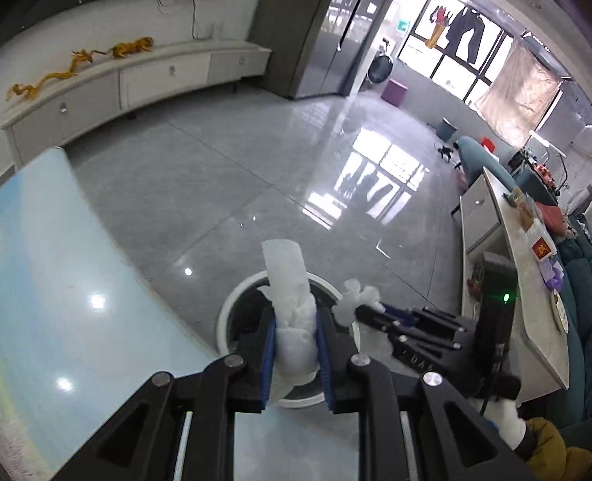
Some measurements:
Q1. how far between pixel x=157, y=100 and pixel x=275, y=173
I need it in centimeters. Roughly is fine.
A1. 85cm.

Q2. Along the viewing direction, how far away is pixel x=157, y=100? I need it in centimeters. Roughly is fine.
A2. 102cm.

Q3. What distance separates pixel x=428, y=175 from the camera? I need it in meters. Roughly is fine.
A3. 1.66m.

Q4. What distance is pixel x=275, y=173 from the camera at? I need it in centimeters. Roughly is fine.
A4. 105cm.

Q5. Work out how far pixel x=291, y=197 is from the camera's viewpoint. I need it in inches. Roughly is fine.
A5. 39in.

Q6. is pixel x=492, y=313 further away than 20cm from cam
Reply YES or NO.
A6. NO.

